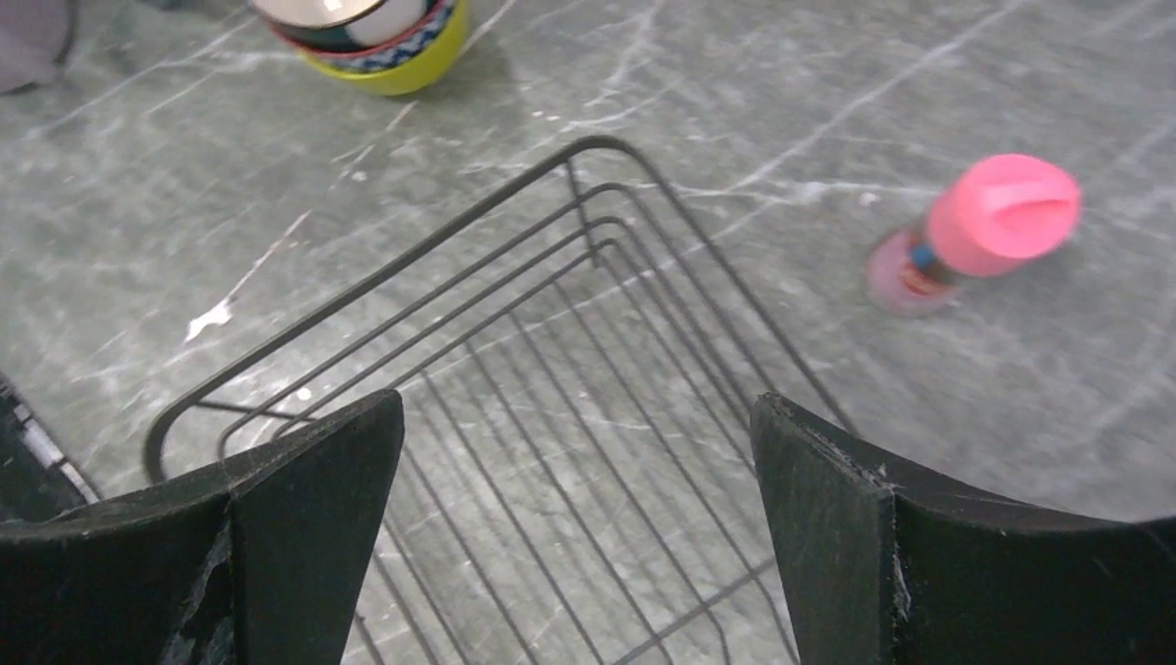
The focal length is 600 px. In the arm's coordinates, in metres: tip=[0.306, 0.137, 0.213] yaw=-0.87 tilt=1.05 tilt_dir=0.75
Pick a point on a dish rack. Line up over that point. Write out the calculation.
Dish rack: at (577, 347)
Spot straight below the gripper: (622, 424)
Gap right in the picture ≈ -0.026 m
Gap up in the picture ≈ 0.045 m
Picture right, in the arm's axes = (cos(yaw), sin(yaw)) = (cos(-0.87), sin(-0.87)) = (0.645, -0.764)
Picture up, in the arm's axes = (-sin(yaw), cos(yaw)) = (0.764, 0.645)
Move = gap right × picture right + gap up × picture up = -0.026 × (0.645, -0.764) + 0.045 × (0.764, 0.645) = (0.018, 0.049) m
Goal = tip + move = (0.306, 0.137) + (0.018, 0.049) = (0.324, 0.186) m
Length of the move = √(0.018² + 0.049²) = 0.052 m
Already lined up (within 0.02 m)? 0.052 ≥ 0.02, so no
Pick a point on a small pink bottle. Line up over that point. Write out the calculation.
Small pink bottle: at (1001, 218)
Spot straight below the gripper: (622, 424)
Gap right in the picture ≈ 0.148 m
Gap up in the picture ≈ 0.071 m
Picture right, in the arm's axes = (cos(yaw), sin(yaw)) = (cos(-0.87), sin(-0.87)) = (0.645, -0.764)
Picture up, in the arm's axes = (-sin(yaw), cos(yaw)) = (0.764, 0.645)
Move = gap right × picture right + gap up × picture up = 0.148 × (0.645, -0.764) + 0.071 × (0.764, 0.645) = (0.150, -0.067) m
Goal = tip + move = (0.306, 0.137) + (0.150, -0.067) = (0.456, 0.070) m
Length of the move = √(0.150² + (-0.067)²) = 0.164 m
Already lined up (within 0.02 m)? 0.164 ≥ 0.02, so no
